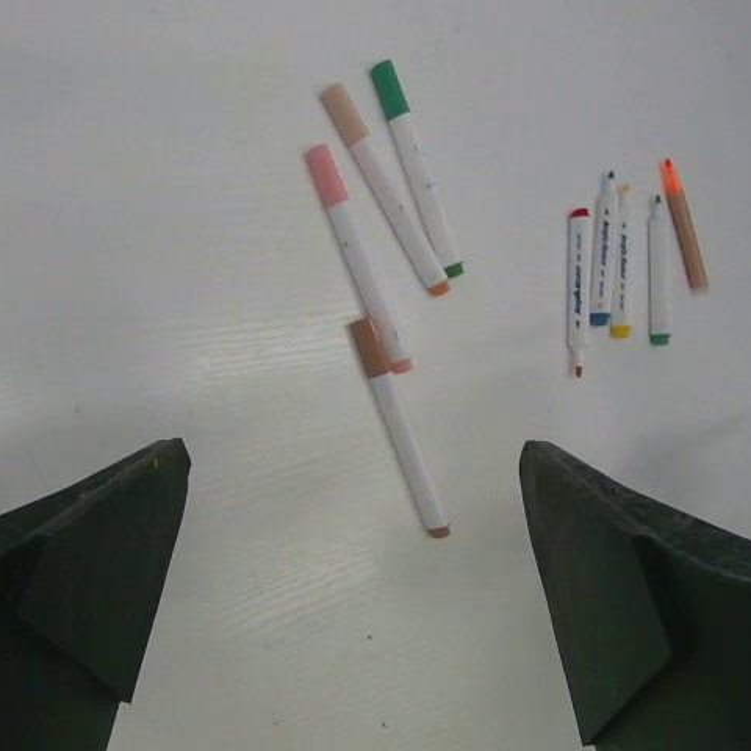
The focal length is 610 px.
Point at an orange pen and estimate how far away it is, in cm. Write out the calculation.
Position in the image: (673, 186)
Opposite edges: (666, 160), (701, 294)
Size in pixels = sqrt((701 - 666)^2 + (294 - 160)^2) = 138 px
True size: about 10.4 cm
Depth = focal length * true size / size in pixels = 610 * 10.4 / 138 = 46.0 cm
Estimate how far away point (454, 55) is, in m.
0.36
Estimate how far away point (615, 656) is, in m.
0.09
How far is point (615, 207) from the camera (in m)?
0.42
